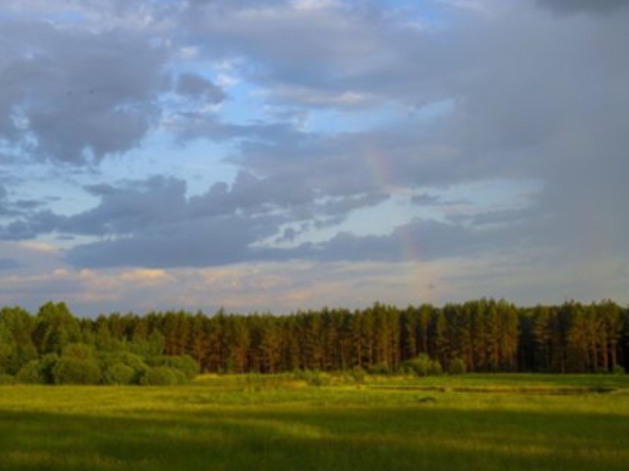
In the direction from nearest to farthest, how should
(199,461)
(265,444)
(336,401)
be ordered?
1. (199,461)
2. (265,444)
3. (336,401)

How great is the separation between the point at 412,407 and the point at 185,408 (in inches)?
592

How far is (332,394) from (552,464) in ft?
165

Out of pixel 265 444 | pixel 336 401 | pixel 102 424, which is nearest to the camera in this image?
pixel 265 444

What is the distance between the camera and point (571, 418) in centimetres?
4232

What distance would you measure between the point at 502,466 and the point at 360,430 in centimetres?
1437

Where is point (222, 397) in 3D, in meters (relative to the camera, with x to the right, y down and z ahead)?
(-7.81, 13.76, 68.57)

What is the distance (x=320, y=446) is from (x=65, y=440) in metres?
10.5

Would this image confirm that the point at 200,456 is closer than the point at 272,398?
Yes

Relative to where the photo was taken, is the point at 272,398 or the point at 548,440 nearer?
the point at 548,440

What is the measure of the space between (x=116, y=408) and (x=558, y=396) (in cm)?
3559

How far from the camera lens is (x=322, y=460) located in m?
24.0

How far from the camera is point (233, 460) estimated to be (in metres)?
25.0

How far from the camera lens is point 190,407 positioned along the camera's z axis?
183ft

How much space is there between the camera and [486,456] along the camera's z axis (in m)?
25.3

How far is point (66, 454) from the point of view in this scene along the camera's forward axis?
2632 centimetres

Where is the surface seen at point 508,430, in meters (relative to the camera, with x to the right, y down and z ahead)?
(8.58, 8.66, 35.86)

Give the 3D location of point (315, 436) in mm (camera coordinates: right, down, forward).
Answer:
(30, 8304, 33435)

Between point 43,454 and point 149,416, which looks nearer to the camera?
point 43,454

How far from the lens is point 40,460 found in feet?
77.7

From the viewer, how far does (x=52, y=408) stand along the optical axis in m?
54.7

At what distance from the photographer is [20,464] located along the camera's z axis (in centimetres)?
2289

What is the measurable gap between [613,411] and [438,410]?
10.2 m
